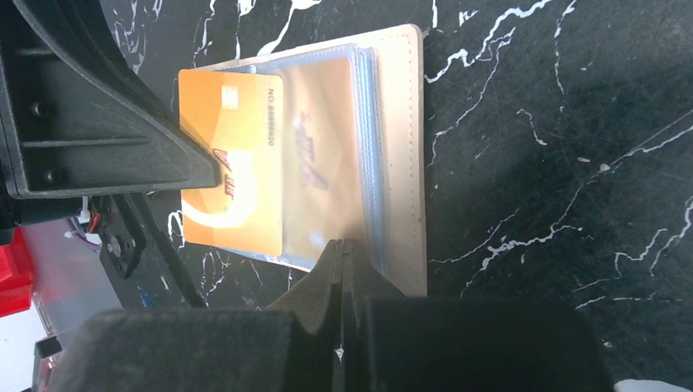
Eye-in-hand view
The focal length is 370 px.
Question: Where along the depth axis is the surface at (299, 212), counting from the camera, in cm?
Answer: about 17 centimeters

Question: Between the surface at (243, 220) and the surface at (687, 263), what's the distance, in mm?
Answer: about 164 millimeters

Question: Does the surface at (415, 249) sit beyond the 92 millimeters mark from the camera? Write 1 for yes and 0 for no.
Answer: 1

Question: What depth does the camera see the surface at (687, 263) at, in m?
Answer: about 0.09 meters

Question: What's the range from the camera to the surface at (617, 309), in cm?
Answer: about 10 centimeters

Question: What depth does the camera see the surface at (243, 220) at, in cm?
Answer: about 18 centimeters

